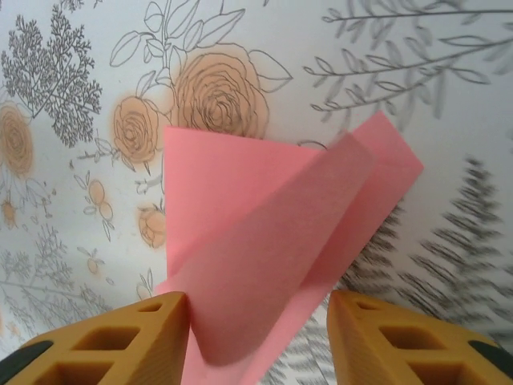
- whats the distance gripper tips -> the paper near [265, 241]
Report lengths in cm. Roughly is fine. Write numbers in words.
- two centimetres
